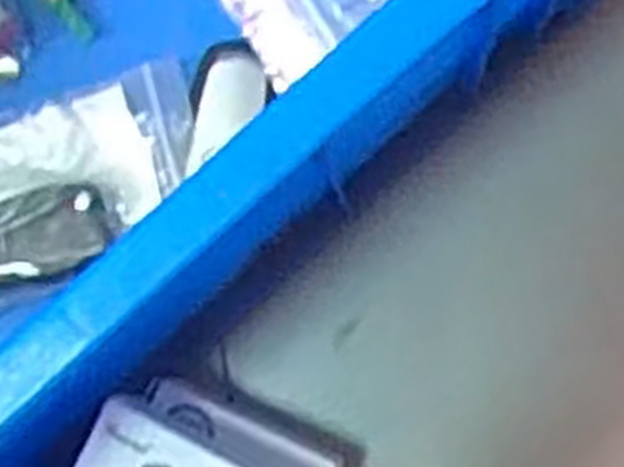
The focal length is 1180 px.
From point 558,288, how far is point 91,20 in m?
0.200

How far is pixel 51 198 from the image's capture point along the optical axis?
42.0 cm

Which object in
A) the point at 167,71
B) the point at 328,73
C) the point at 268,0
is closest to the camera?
the point at 328,73

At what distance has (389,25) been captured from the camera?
289 millimetres

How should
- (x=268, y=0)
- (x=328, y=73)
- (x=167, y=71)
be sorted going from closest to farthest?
(x=328, y=73), (x=268, y=0), (x=167, y=71)

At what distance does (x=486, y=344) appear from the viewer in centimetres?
43.9

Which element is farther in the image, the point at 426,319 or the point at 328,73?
the point at 426,319

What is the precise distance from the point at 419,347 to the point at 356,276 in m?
0.035

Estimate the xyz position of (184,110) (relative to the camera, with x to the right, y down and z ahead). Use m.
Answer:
(-0.046, -0.045, 0.426)

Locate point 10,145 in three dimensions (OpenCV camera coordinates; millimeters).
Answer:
(-113, -33, 436)

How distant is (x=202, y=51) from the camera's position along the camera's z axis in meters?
0.432

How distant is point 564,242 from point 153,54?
0.166 meters

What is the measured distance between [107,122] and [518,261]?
0.160 meters

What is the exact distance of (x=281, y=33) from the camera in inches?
15.57

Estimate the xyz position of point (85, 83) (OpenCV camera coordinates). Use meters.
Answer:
(-0.084, -0.056, 0.437)

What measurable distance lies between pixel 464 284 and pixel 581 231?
0.153 feet

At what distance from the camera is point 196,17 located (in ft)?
1.424

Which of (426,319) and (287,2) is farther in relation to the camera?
(426,319)

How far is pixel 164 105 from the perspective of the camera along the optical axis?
1.406ft

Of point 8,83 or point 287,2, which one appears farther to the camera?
point 8,83

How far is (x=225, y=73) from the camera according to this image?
0.423 m

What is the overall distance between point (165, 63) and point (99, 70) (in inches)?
1.01

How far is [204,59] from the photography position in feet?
1.412
